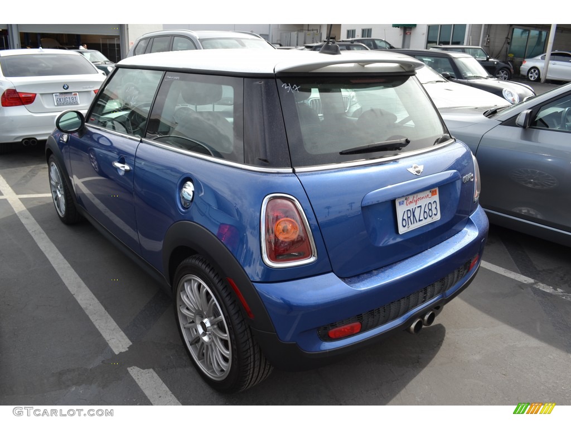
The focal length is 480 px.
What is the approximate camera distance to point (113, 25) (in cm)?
2431

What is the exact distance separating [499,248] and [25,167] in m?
6.32

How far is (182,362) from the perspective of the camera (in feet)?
8.97

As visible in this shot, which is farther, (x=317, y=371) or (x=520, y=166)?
(x=520, y=166)

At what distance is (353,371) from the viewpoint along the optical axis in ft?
8.73

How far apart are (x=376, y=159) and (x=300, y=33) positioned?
4082cm

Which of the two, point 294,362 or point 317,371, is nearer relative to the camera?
point 294,362

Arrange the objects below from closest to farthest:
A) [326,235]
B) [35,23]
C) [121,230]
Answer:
1. [326,235]
2. [121,230]
3. [35,23]

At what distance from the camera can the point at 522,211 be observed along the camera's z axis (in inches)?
157

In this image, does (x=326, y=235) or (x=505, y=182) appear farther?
(x=505, y=182)

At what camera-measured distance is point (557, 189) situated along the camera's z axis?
371cm

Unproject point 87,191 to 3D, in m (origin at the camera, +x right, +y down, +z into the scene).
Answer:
(-1.55, -0.18, 3.73)

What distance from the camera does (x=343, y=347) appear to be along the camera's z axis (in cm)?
211

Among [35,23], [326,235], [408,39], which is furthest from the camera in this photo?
[408,39]

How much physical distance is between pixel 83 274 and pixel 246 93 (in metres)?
2.31

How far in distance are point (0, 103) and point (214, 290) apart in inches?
233

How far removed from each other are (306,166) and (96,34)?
84.0ft

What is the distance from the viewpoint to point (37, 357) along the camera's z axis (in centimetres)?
274

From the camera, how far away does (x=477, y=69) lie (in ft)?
35.1

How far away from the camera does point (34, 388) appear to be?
249 cm

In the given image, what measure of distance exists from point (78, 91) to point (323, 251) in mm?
6238

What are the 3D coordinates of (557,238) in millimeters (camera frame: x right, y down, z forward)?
(2184, 190, 3822)

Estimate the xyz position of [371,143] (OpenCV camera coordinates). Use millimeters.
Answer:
(425, -353, 2359)
